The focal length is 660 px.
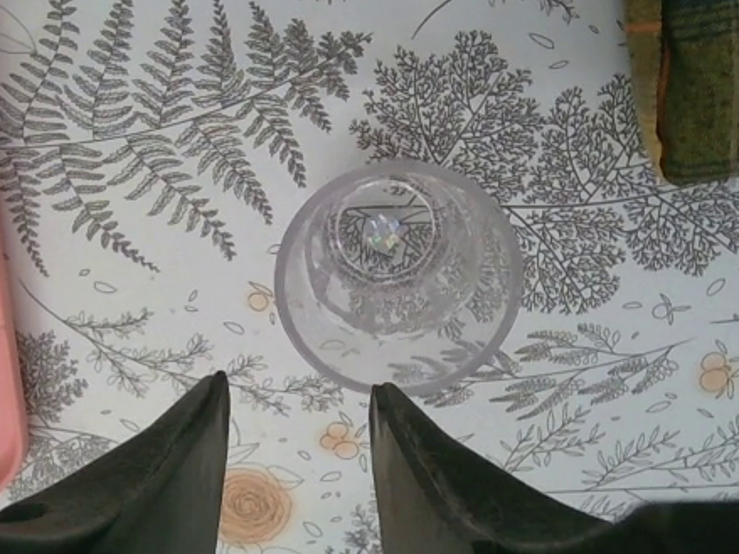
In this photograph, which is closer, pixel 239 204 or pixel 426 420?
pixel 426 420

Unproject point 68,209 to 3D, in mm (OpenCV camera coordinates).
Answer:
(-110, -25, 233)

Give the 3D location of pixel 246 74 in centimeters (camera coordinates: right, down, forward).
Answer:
(-4.1, -6.8, 22.2)

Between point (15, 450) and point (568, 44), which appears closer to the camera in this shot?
point (568, 44)

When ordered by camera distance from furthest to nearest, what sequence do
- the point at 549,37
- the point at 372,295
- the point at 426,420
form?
1. the point at 372,295
2. the point at 549,37
3. the point at 426,420

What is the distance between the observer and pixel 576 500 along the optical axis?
0.276 meters

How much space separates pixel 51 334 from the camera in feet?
0.812

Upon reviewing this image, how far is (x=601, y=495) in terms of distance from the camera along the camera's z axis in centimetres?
27.5

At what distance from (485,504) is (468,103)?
173 millimetres

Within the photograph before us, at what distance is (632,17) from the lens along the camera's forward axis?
209 mm

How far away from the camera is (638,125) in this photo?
232 millimetres

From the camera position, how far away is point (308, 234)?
23.5 cm

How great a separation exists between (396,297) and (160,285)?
8.8 cm

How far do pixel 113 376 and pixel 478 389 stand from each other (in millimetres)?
144

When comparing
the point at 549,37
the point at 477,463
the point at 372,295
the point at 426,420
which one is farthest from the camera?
the point at 372,295

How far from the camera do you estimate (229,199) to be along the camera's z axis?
23.5 cm

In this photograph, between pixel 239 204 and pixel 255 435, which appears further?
pixel 255 435

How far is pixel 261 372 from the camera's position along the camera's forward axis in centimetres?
25.5

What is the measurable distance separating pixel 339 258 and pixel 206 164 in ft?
0.189

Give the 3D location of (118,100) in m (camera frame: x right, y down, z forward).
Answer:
(-0.086, -0.061, 0.223)

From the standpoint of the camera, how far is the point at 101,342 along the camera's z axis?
24.9 centimetres

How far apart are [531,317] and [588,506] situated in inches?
3.49
